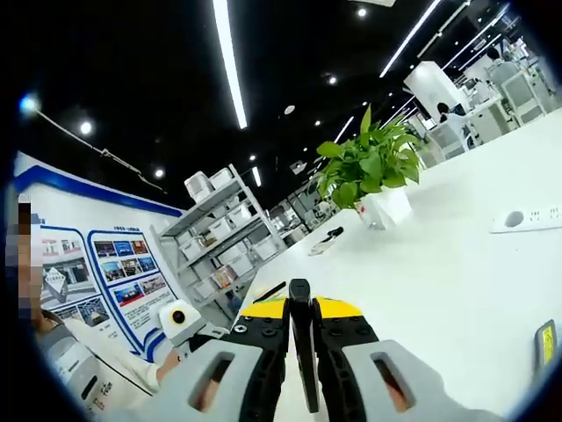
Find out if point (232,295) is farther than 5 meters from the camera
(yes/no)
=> No.
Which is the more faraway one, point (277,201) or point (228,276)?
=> point (277,201)
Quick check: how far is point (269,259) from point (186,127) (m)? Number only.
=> 2.28
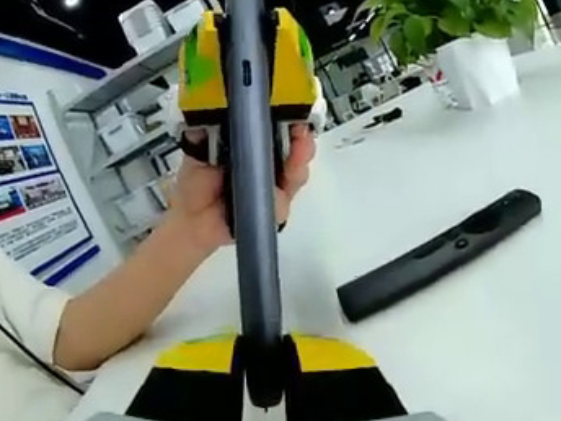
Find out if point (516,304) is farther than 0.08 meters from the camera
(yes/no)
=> Yes.
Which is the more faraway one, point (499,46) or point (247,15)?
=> point (499,46)
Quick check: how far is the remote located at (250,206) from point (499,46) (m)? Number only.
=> 0.62
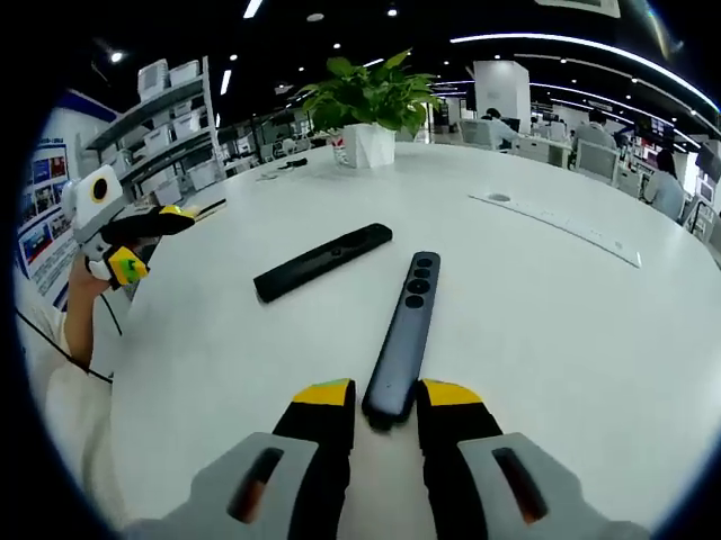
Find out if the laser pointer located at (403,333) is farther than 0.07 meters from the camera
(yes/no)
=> Yes.
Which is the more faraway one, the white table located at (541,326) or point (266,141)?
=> point (266,141)
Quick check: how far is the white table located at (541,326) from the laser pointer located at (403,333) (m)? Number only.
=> 0.10
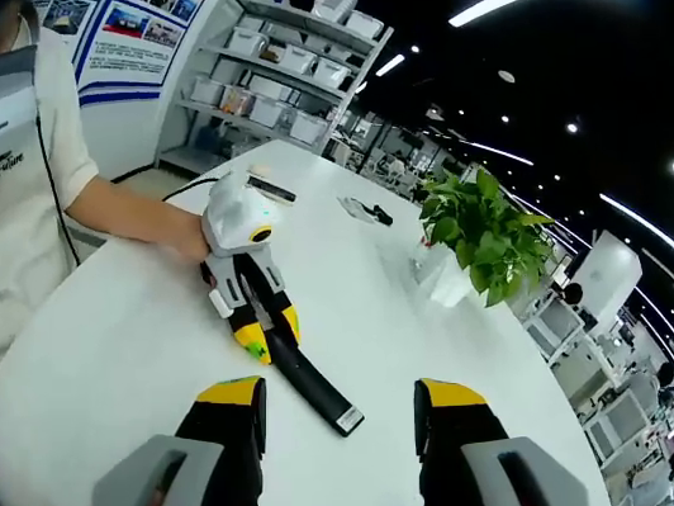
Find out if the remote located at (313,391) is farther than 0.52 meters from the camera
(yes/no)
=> No.
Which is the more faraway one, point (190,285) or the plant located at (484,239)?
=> plant located at (484,239)
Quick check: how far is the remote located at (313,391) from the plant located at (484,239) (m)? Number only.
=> 0.41
